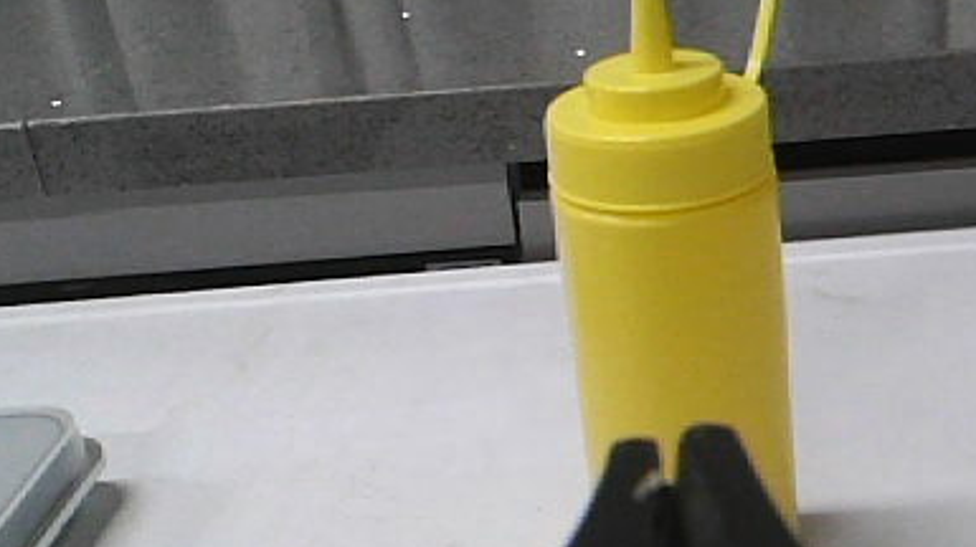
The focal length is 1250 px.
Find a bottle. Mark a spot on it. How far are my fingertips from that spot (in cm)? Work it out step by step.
Where the fingertips would meet: pixel (703, 528), depth: about 11.7 cm
Bottle: pixel (665, 191), depth: about 31.4 cm
Forward = object depth - fingertip depth = 31.4 - 11.7 = 19.7 cm
Right of the fingertips: about -0.4 cm
Down from the fingertips: about -3.1 cm
Straight-line distance = sqrt(forward^2 + right^2 + down^2) = sqrt(19.7^2 + (-0.4)^2 + (-3.1)^2) = 19.9 cm
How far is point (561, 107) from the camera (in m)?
0.338
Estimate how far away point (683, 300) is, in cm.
32.4
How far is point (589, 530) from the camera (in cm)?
9.3
